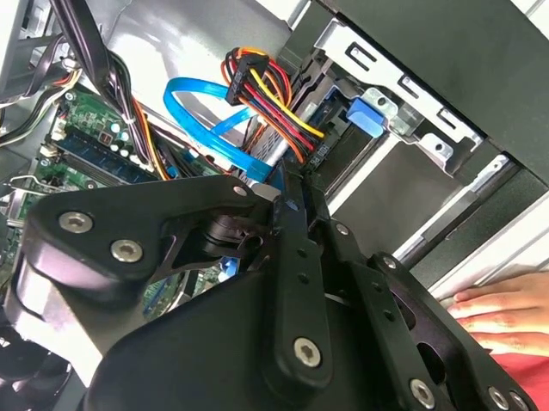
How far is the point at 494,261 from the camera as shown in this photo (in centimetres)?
40.0

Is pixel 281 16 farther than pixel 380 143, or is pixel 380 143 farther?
pixel 380 143

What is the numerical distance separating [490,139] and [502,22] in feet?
0.14

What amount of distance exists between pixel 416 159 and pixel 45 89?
30.2cm

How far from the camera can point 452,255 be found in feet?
0.56

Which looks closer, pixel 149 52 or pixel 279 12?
pixel 279 12

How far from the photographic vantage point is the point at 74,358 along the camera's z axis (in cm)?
7.0

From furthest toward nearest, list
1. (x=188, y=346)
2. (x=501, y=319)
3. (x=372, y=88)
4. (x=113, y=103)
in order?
(x=501, y=319), (x=113, y=103), (x=372, y=88), (x=188, y=346)

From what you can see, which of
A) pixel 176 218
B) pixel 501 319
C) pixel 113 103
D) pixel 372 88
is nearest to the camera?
pixel 176 218

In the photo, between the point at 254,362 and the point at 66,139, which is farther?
the point at 66,139

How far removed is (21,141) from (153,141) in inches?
6.32

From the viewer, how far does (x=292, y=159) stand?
0.17m

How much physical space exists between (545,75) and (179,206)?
0.464 ft

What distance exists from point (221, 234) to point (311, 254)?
0.107ft

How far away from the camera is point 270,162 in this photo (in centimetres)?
18.0

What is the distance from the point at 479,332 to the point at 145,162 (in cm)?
39.4

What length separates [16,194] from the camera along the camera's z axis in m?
0.30

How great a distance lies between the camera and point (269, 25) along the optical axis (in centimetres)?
27.5

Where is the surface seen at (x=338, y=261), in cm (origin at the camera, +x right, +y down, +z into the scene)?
(2.1, 1.8, 11.2)

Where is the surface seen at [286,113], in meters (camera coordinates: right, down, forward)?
(0.005, -0.042, 0.156)

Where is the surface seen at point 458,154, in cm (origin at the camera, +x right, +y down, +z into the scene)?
(8.3, -2.3, 15.3)

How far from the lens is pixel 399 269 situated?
4.75 inches

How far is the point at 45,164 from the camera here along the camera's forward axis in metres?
0.31
